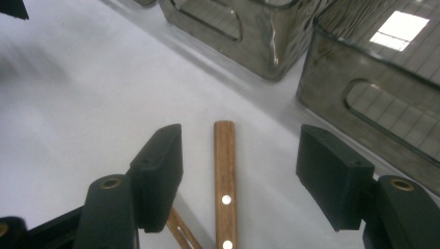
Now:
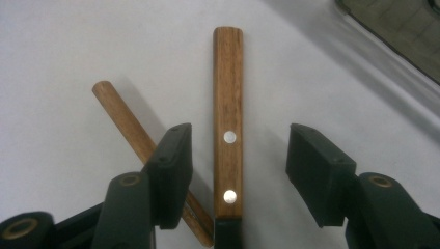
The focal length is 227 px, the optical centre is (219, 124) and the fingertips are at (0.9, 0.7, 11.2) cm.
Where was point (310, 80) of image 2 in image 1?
[285, 154]
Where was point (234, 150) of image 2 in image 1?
[230, 210]
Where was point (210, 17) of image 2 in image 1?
[211, 112]
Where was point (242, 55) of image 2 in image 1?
[234, 140]
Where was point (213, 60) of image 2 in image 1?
[213, 144]
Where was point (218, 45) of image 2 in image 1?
[217, 134]
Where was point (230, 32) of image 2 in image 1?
[225, 124]
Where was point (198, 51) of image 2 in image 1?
[203, 137]
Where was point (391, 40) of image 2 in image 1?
[338, 125]
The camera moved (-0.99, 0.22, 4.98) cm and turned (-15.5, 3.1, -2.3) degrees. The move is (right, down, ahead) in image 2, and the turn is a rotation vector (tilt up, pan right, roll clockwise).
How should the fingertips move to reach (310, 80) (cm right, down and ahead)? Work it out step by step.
Match in image 1: (285, 154)
Lens distortion: small
With the camera's turn undone = (285, 154) rotated by (15.5, -3.1, 2.3) degrees = (272, 95)
Disparity in x = 272 − 310 = -38 px
Pixels from centre = 272 − 219 = 53 px
Depth = (focal length × move right − pixels from centre × move ahead) ÷ disparity = (227 × (-0.99) − 53 × 4.98) ÷ (-38) = (-224.73 − 263.94) ÷ (-38) = -488.67 ÷ (-38) = 12.9 cm
Right of the camera = (x − centre x) × depth ÷ focal length = (310 − 219) × 12.9 ÷ 227 = 5.2 cm
Down from the camera = (y − centre y) × depth ÷ focal length = (80 − 124) × 12.9 ÷ 227 = -2.5 cm
From the fingertips = (right, down, depth) − fingertips = (5.2, -2.5, 12.9) − (0.9, 0.7, 11.2) = (4.3, -3.2, 1.7) cm
Between the fingers? no
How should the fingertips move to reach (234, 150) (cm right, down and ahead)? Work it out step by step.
Match in image 1: (230, 210)
Lens distortion: small
With the camera's turn undone = (230, 210) rotated by (15.5, -3.1, 2.3) degrees = (215, 145)
Disparity in x = 215 − 234 = -19 px
Pixels from centre = 215 − 219 = -4 px
Depth = (focal length × move right − pixels from centre × move ahead) ÷ disparity = (227 × (-0.99) − (-4) × 4.98) ÷ (-19) = (-224.73 − (-19.92)) ÷ (-19) = -204.81 ÷ (-19) = 10.8 cm
Right of the camera = (x − centre x) × depth ÷ focal length = (234 − 219) × 10.8 ÷ 227 = 0.7 cm
Down from the camera = (y − centre y) × depth ÷ focal length = (150 − 124) × 10.8 ÷ 227 = 1.2 cm
From the fingertips = (right, down, depth) − fingertips = (0.7, 1.2, 10.8) − (0.9, 0.7, 11.2) = (-0.2, 0.5, -0.4) cm
Between the fingers? yes
